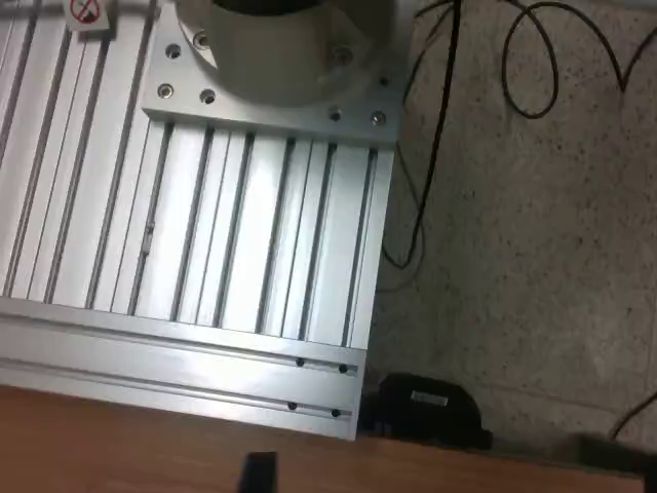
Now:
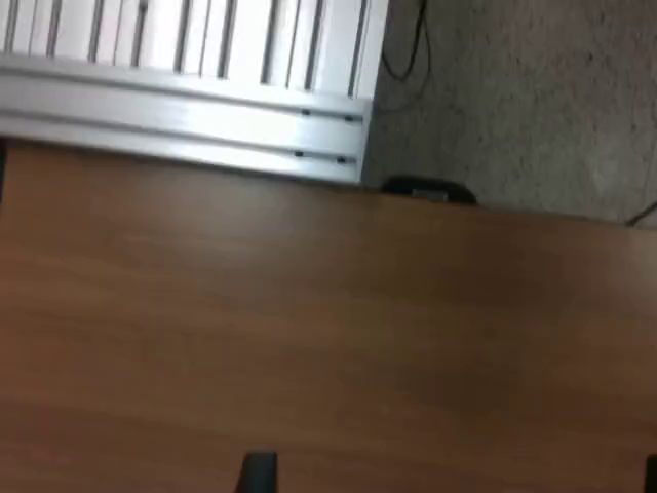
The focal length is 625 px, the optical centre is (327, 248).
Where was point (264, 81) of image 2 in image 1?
[259, 329]
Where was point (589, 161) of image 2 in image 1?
[588, 343]
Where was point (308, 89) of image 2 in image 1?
[302, 338]
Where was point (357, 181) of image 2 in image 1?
[353, 437]
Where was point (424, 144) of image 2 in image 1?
[421, 323]
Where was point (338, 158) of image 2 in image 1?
[332, 411]
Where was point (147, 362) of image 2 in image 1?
out of view
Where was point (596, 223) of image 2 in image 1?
[605, 473]
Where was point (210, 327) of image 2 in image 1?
out of view
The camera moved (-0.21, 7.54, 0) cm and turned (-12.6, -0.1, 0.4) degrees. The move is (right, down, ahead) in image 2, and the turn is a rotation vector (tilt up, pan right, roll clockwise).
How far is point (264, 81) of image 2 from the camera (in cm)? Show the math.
Same point in image 1: (259, 329)
Lens distortion: small
With the camera's turn undone = (259, 329) rotated by (12.6, 0.1, -0.4) degrees = (260, 191)
Shift in y = 191 − 81 = 110 px
Pixels from centre = 191 − 248 = -57 px
Depth = (focal length × move down − pixels from centre × move ahead) / shift = (625 × 7.54 − (-57) × 0) / 110 = (4712.5 − 0) / 110 = 4712.5 / 110 = 42.8 cm
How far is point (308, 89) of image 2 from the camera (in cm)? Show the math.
Same point in image 1: (302, 338)
Lens distortion: small
With the camera's turn undone = (302, 338) rotated by (12.6, 0.1, -0.4) degrees = (303, 200)
Shift in y = 200 − 89 = 111 px
Pixels from centre = 200 − 248 = -48 px
Depth = (focal length × move down − pixels from centre × move ahead) / shift = (625 × 7.54 − (-48) × 0) / 111 = (4712.5 − 0) / 111 = 4712.5 / 111 = 42.5 cm
